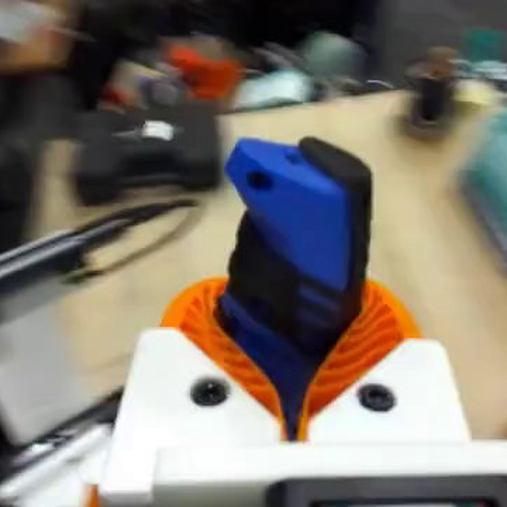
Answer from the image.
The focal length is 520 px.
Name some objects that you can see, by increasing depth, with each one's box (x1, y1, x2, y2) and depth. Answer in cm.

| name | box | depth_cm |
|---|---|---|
| black plastic case | [73, 101, 221, 206] | 75.0 |
| orange object | [168, 45, 242, 100] | 99.0 |
| green object | [297, 32, 365, 79] | 105.8 |

